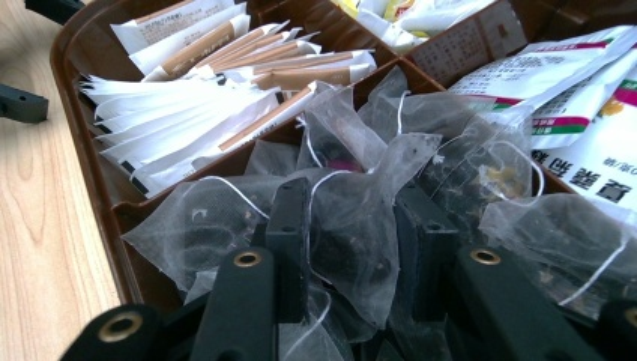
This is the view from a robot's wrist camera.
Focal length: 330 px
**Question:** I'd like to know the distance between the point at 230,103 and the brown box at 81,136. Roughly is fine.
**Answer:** About 6 cm, straight-line.

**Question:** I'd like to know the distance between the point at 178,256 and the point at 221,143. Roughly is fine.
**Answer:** About 5 cm, straight-line.

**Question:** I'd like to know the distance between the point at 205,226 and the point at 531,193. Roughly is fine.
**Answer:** About 10 cm, straight-line.

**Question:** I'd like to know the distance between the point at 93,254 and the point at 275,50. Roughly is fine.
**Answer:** About 14 cm, straight-line.

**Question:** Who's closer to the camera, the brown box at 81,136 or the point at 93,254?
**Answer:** The brown box at 81,136, it seems.

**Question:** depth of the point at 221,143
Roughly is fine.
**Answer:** That's 13 cm.

